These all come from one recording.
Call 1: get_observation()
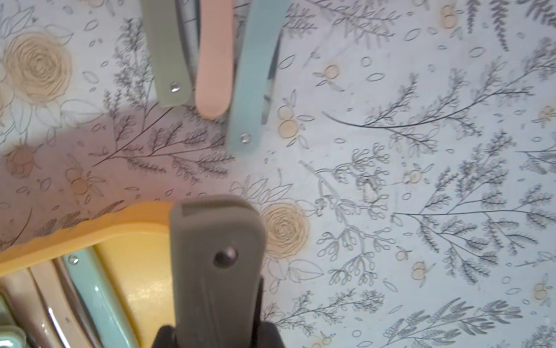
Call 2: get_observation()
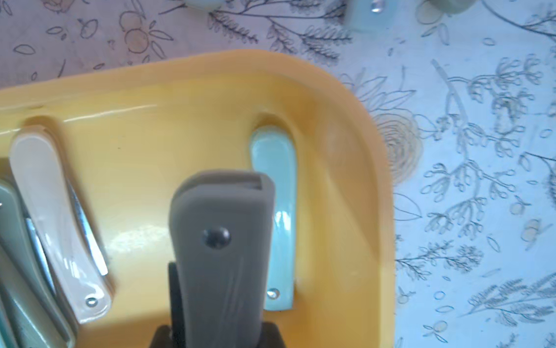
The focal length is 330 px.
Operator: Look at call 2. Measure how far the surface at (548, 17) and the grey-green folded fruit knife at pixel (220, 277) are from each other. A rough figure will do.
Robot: Around 0.20m.
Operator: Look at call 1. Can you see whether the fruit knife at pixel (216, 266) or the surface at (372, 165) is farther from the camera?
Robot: Probably the surface at (372, 165).
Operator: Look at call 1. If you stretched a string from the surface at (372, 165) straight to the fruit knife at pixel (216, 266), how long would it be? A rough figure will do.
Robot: I'd say 0.18m.
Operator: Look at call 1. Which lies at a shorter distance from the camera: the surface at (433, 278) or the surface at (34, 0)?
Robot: Looks like the surface at (34, 0).
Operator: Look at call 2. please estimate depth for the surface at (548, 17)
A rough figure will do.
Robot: It's 0.19m away.
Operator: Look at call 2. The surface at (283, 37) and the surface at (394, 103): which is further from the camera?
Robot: I think the surface at (394, 103).
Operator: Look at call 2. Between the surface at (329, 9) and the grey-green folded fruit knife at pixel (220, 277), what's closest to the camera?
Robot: That would be the grey-green folded fruit knife at pixel (220, 277).
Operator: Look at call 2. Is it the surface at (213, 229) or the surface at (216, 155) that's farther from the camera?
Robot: The surface at (216, 155), it's more distant.
